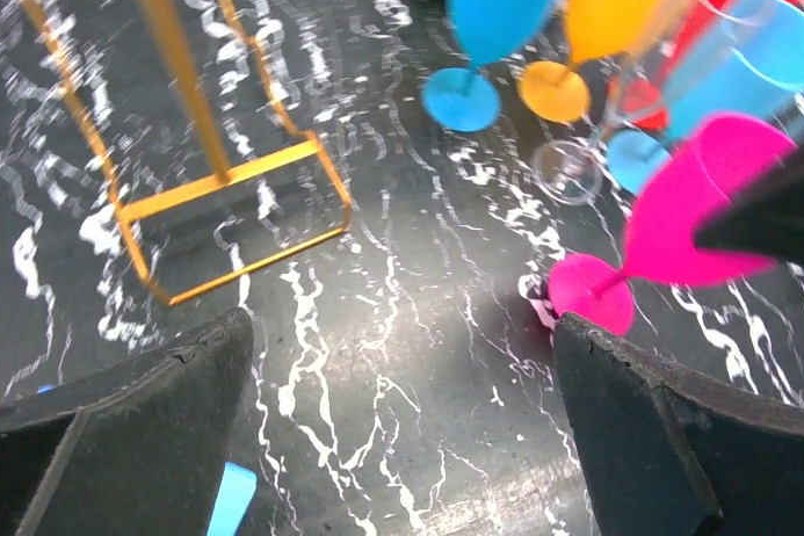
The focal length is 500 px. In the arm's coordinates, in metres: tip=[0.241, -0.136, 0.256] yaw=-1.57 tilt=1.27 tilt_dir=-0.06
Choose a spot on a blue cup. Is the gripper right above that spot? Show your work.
Blue cup: pixel (779, 65)
Where the gripper would land: (345, 406)
Error right in the picture ~ 0.307 m
Error up in the picture ~ 0.244 m
Picture right, in the arm's axes = (cos(yaw), sin(yaw)) = (cos(-1.57), sin(-1.57)) = (0.001, -1.000)
Picture up, in the arm's axes = (-sin(yaw), cos(yaw)) = (1.000, 0.001)
Move = error right * picture right + error up * picture up = 0.307 * (0.001, -1.000) + 0.244 * (1.000, 0.001) = (0.244, -0.307) m
Target = tip + move = (0.241, -0.136) + (0.244, -0.307) = (0.485, -0.443) m
Length of the move = sqrt(0.244**2 + (-0.307)**2) = 0.392 m
Lined up (within 0.02 m)? 0.392 >= 0.02, so no
